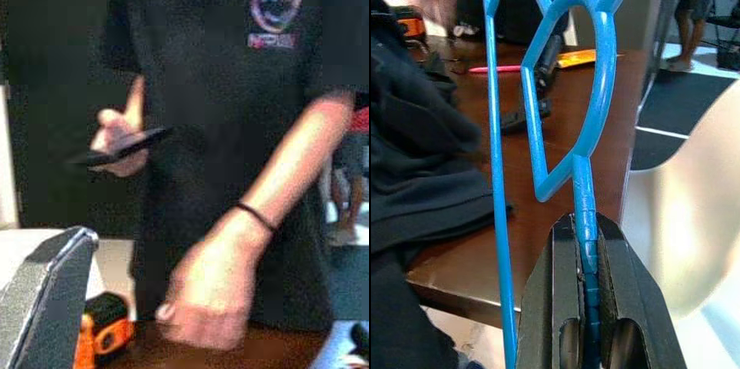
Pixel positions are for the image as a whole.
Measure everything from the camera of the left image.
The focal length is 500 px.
Determine whether the person at (259, 71) is positioned at a distance of less than 40 centimeters from the camera. (yes/no)

no

Determine whether point (219, 26) is positioned at a distance of less than 130 centimeters from the camera. (yes/no)

yes

Determine whether point (20, 271) is positioned at a distance of less than 20 centimeters from the camera. (yes/no)

yes

Determine whether point (163, 105) is positioned at a distance of less than 40 centimeters from the camera. (yes/no)

no

Determine whether point (324, 49) is positioned at a distance of less than 30 centimeters from the camera. (yes/no)

no

